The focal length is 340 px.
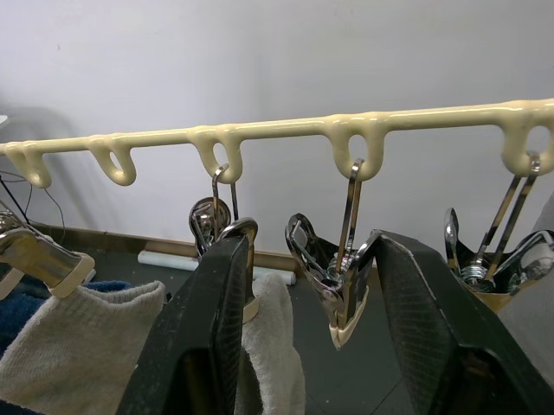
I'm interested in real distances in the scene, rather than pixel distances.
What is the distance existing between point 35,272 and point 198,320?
0.358ft

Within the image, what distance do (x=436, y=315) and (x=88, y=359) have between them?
162 mm

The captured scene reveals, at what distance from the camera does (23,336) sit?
0.135 meters

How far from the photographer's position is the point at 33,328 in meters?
0.136

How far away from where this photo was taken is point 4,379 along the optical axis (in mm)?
132

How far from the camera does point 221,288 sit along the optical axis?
71mm

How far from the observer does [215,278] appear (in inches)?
2.91

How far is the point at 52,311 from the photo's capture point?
0.459 feet

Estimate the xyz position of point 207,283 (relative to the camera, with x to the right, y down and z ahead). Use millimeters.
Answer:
(-15, 17, 73)

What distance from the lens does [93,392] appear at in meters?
0.166

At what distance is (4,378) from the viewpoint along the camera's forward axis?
132 millimetres

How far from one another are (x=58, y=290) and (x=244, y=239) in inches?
3.76

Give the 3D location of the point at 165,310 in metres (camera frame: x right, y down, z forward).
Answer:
(-0.023, 0.021, 0.069)

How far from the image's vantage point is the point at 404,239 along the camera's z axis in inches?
3.59

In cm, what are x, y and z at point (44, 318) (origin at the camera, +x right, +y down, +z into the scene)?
(-9.8, 4.7, 13.9)

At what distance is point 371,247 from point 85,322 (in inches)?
5.22
